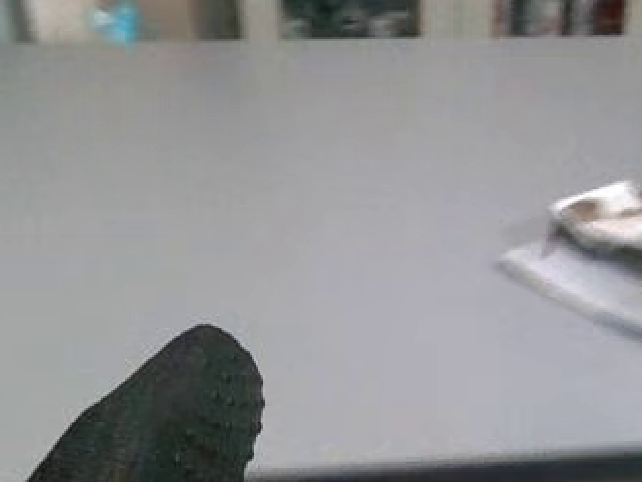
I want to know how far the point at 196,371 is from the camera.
about 89 mm

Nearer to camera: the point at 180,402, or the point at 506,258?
the point at 180,402

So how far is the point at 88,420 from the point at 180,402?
about 9 mm

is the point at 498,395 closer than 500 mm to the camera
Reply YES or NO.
YES

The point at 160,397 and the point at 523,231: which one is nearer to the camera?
the point at 160,397

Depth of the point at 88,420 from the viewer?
about 80 mm

